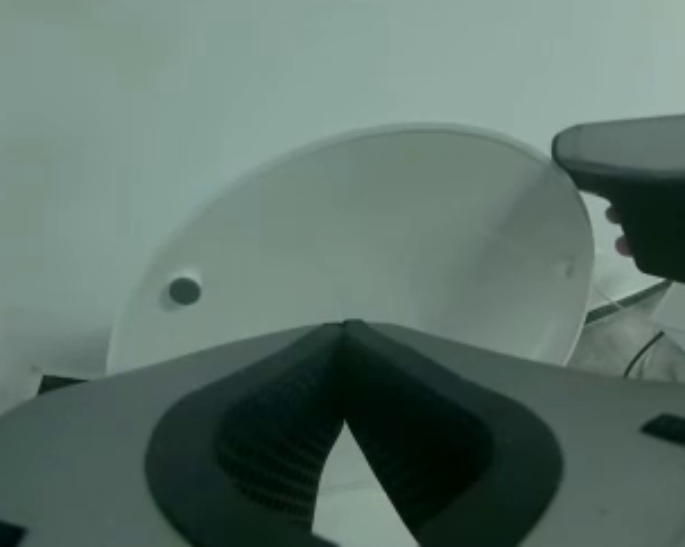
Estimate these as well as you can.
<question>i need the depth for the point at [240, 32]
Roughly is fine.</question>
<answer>13 inches</answer>
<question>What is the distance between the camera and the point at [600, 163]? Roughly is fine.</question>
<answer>6 inches</answer>
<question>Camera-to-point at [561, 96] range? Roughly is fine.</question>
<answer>19 inches</answer>
